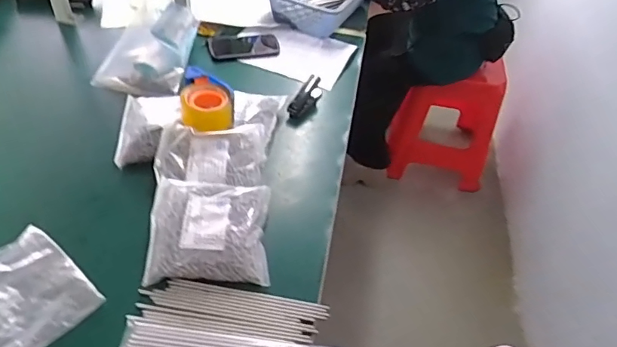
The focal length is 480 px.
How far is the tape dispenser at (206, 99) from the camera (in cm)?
95.7
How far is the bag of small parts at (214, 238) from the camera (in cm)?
81.5
